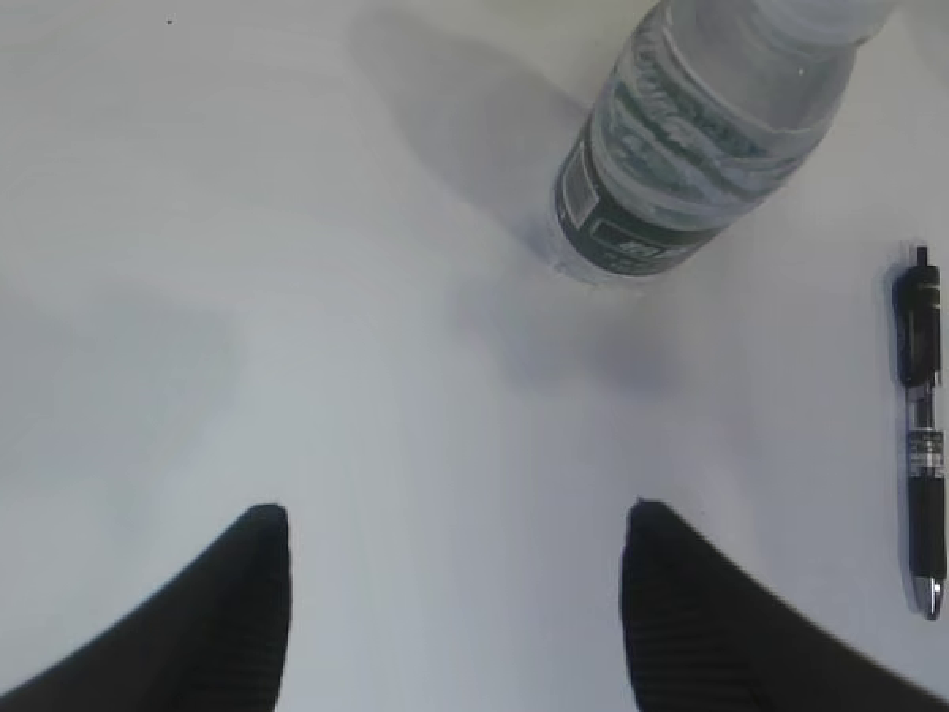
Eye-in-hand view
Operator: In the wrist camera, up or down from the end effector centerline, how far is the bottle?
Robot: 6.4 cm up
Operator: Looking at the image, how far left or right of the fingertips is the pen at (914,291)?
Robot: 17.8 cm right
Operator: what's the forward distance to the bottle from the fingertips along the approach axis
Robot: 8.9 cm
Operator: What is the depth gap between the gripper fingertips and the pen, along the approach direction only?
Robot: 19.1 cm
